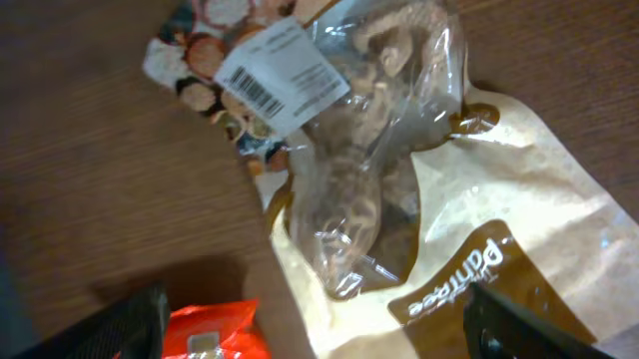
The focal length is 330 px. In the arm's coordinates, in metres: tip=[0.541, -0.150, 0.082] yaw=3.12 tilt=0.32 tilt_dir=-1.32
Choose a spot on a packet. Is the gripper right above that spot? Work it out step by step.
Packet: at (435, 197)
Going straight down, the gripper lands at: (325, 249)
Gap right in the image: about 0.049 m
Gap up in the image: about 0.020 m
Image right, in the arm's axes = (cos(yaw), sin(yaw)) = (cos(3.12), sin(3.12)) = (-1.000, 0.022)
Image up, in the arm's axes = (-sin(yaw), cos(yaw)) = (-0.022, -1.000)
Move = gap right * image right + gap up * image up = 0.049 * (-1.000, 0.022) + 0.020 * (-0.022, -1.000) = (-0.049, -0.019) m
Target = tip + move = (0.541, -0.150) + (-0.049, -0.019) = (0.492, -0.169) m
Distance to move = sqrt((-0.049)^2 + (-0.019)^2) = 0.053 m
Lined up (within 0.02 m)? 0.053 >= 0.02, so no
